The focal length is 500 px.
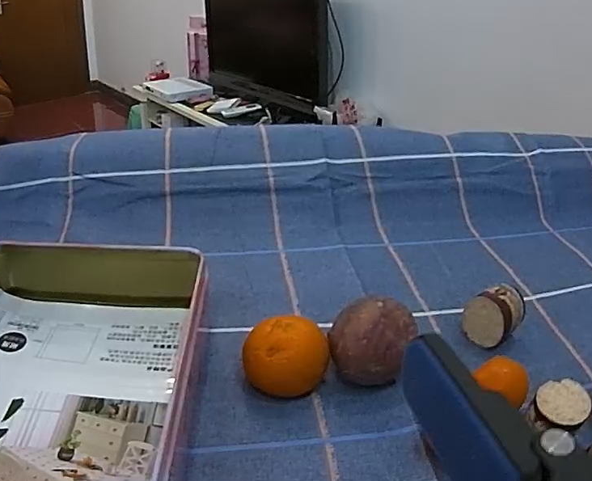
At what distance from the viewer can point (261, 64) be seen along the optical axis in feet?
6.006

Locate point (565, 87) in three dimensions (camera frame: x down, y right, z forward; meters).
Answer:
(-0.359, 0.705, 1.084)

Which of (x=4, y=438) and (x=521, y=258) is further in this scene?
(x=521, y=258)

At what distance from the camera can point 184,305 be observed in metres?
0.308

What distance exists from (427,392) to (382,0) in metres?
1.601

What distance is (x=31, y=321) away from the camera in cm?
28.2

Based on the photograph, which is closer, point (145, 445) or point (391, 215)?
point (145, 445)

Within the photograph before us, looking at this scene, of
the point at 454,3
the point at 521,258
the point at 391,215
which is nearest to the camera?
the point at 521,258

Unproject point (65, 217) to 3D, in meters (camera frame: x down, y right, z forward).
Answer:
(-0.018, -0.199, 0.395)

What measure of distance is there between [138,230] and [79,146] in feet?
0.353

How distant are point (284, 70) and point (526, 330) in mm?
1602

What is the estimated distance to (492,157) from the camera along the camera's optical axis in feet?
1.487

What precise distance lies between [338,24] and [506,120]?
2.401 ft

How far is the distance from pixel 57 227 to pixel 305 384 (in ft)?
0.866

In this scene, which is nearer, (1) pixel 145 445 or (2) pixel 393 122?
(1) pixel 145 445

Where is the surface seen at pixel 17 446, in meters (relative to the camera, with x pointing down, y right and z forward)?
(0.106, -0.130, 0.200)

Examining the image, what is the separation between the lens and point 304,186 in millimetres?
422

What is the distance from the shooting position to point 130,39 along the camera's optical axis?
10.409 ft

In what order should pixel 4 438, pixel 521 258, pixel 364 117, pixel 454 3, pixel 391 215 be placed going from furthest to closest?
pixel 364 117 → pixel 454 3 → pixel 391 215 → pixel 521 258 → pixel 4 438

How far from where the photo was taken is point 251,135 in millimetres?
442

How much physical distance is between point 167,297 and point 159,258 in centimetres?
3.0

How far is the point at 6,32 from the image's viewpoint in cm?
329.9

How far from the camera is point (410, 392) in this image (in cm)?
11.0
